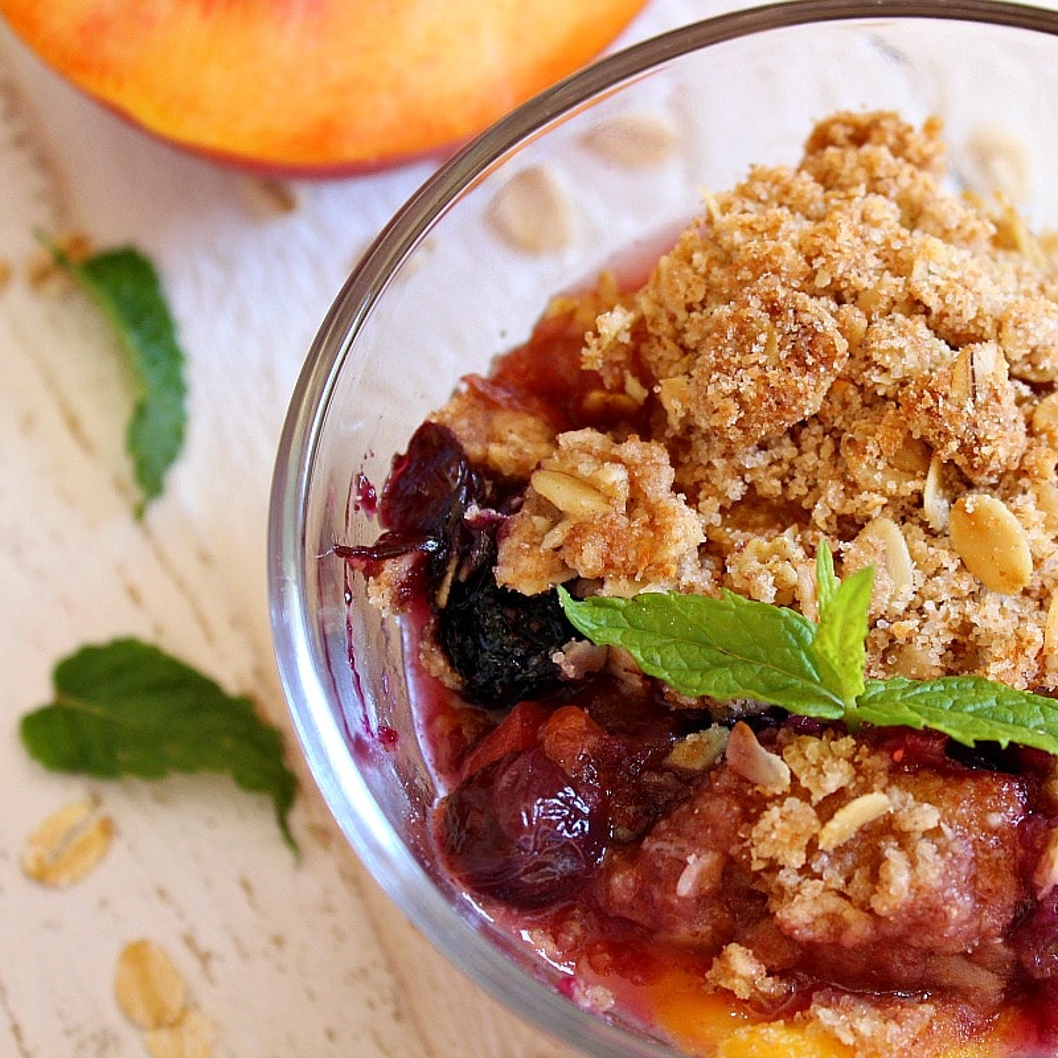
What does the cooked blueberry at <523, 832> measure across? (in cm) 1.4cm
